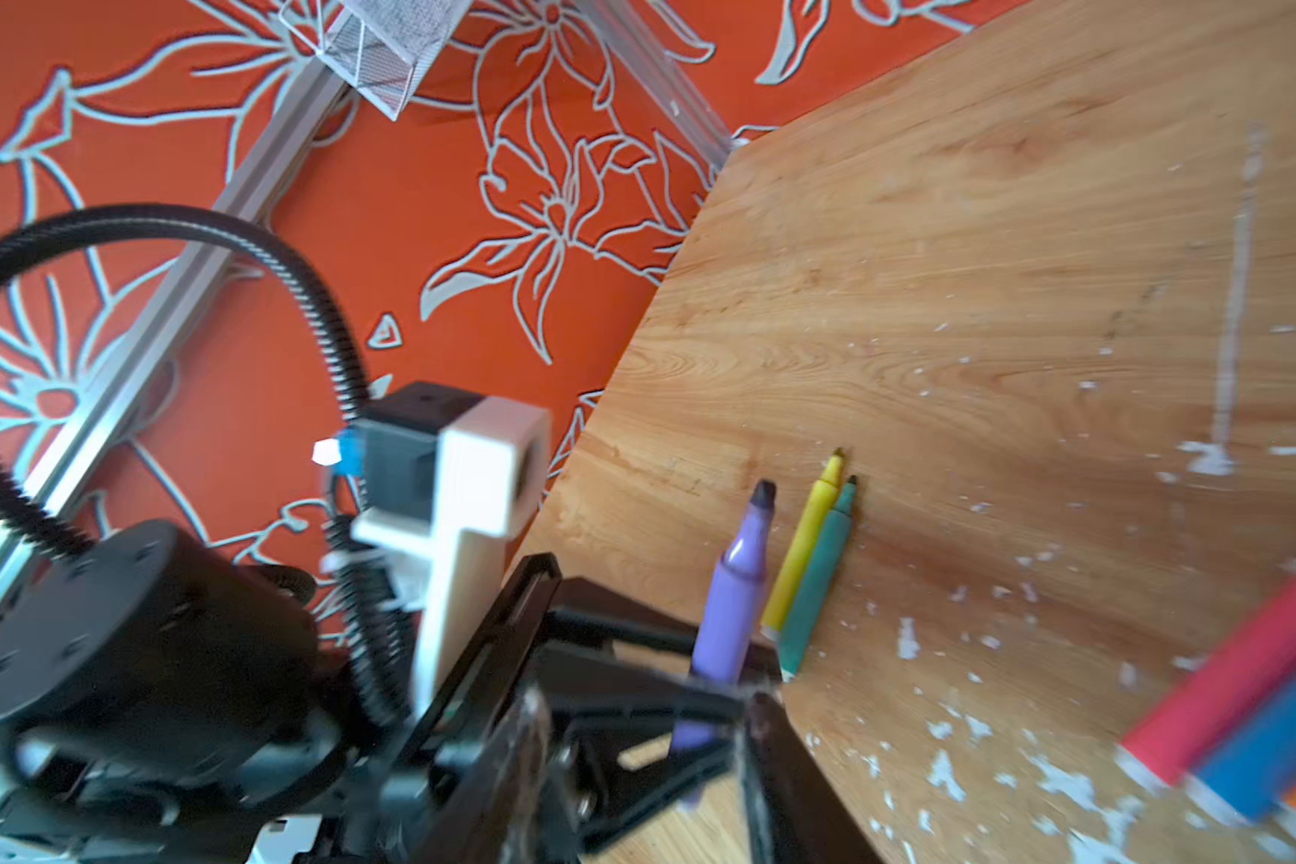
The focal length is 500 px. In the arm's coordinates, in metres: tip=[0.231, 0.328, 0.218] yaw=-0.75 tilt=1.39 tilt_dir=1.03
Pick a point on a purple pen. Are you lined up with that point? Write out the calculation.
Purple pen: pixel (736, 586)
Spot straight below the gripper: (1038, 860)
Offset right in the image ≈ 0.001 m
Offset up in the image ≈ 0.041 m
Image right, in the arm's axes = (cos(yaw), sin(yaw)) = (cos(-0.75), sin(-0.75)) = (0.732, -0.682)
Image up, in the arm's axes = (-sin(yaw), cos(yaw)) = (0.682, 0.732)
Move = offset right * image right + offset up * image up = 0.001 * (0.732, -0.682) + 0.041 * (0.682, 0.732) = (0.029, 0.029) m
Target = tip + move = (0.231, 0.328) + (0.029, 0.029) = (0.260, 0.357) m
Distance to move = sqrt(0.029^2 + 0.029^2) = 0.041 m
Lined up (within 0.02 m)? 0.041 >= 0.02, so no
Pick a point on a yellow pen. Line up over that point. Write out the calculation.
Yellow pen: pixel (826, 490)
Spot straight below the gripper: (1038, 860)
Offset right in the image ≈ -0.024 m
Offset up in the image ≈ 0.178 m
Image right, in the arm's axes = (cos(yaw), sin(yaw)) = (cos(-0.75), sin(-0.75)) = (0.732, -0.682)
Image up, in the arm's axes = (-sin(yaw), cos(yaw)) = (0.682, 0.732)
Move = offset right * image right + offset up * image up = -0.024 * (0.732, -0.682) + 0.178 * (0.682, 0.732) = (0.104, 0.147) m
Target = tip + move = (0.231, 0.328) + (0.104, 0.147) = (0.335, 0.475) m
Distance to move = sqrt(0.104^2 + 0.147^2) = 0.180 m
Lined up already (within 0.02 m)? 0.180 >= 0.02, so no
